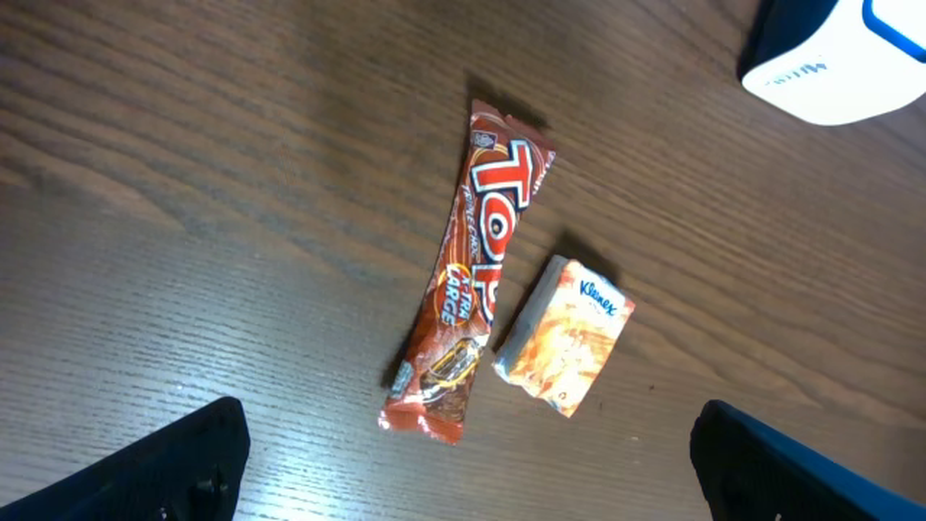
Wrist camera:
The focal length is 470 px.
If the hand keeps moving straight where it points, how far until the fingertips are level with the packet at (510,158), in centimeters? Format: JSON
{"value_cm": 15.2}

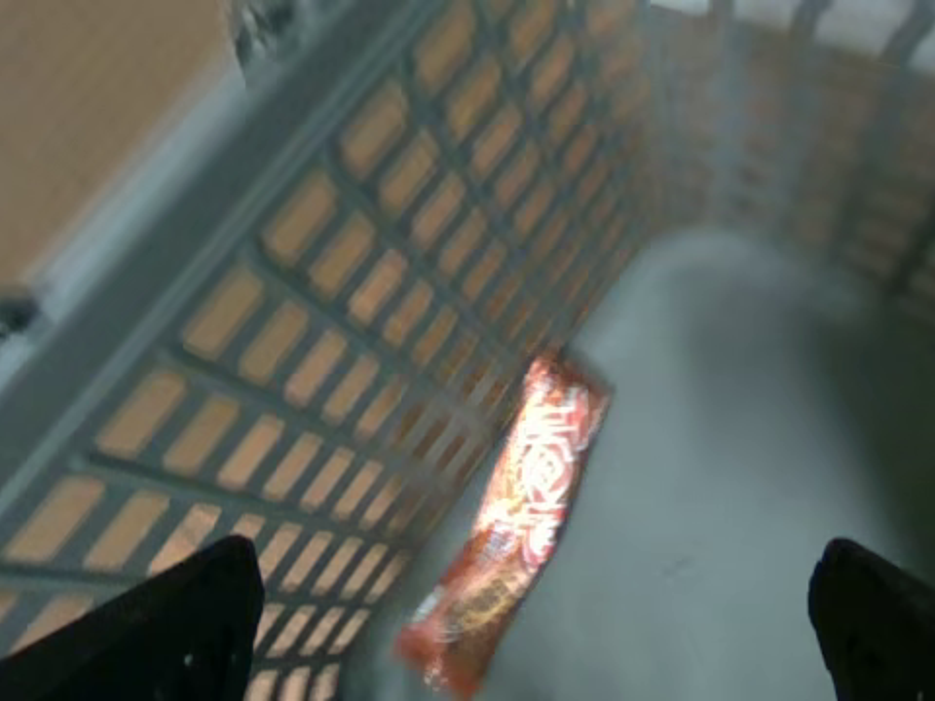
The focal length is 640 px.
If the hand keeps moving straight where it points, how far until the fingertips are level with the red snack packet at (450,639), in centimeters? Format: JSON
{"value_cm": 14.8}

